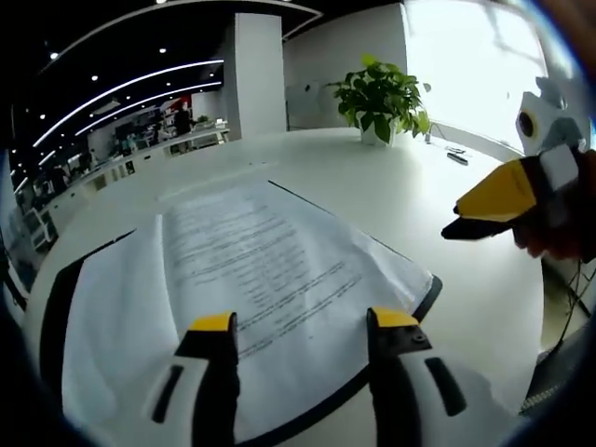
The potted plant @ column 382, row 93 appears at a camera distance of 506 millimeters.
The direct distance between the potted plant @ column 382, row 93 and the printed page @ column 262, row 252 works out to 642 millimeters.
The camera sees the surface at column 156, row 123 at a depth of 3348 millimeters.
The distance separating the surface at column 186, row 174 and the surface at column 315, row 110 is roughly 2988 millimeters.
